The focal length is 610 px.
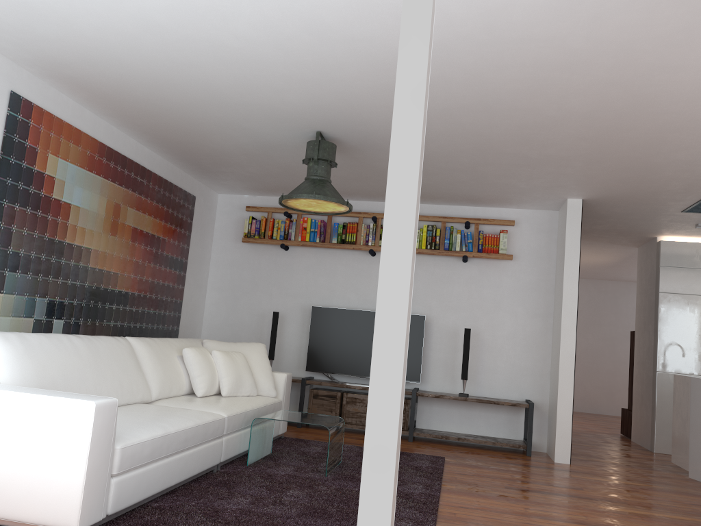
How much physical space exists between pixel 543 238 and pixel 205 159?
3.56 metres

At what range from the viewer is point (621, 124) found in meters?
3.98

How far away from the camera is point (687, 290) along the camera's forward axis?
703cm

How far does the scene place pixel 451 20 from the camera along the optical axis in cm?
290

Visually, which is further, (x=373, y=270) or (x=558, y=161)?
(x=373, y=270)

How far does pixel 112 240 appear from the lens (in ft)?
16.7

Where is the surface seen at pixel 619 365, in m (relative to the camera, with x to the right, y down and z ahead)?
(5.02, 1.91, 11.33)

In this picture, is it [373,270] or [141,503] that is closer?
[141,503]

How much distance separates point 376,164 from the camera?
537cm

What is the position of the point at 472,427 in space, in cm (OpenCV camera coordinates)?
(127, 171, 631)

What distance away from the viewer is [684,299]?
702 centimetres

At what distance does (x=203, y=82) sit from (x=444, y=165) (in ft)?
7.25

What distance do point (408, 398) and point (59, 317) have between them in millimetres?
3427

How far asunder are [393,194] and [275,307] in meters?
5.32

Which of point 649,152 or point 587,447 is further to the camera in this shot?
point 587,447

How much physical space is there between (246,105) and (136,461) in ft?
8.13

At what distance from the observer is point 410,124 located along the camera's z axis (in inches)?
66.8

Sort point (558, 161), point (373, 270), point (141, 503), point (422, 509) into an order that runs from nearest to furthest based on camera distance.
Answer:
point (141, 503) → point (422, 509) → point (558, 161) → point (373, 270)

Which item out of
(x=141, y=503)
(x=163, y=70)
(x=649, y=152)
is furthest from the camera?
(x=649, y=152)

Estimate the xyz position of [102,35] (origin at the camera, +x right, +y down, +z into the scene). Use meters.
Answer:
(-1.39, -1.27, 3.40)

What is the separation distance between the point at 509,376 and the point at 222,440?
341cm

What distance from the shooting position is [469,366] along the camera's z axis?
640cm

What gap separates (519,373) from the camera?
20.7ft
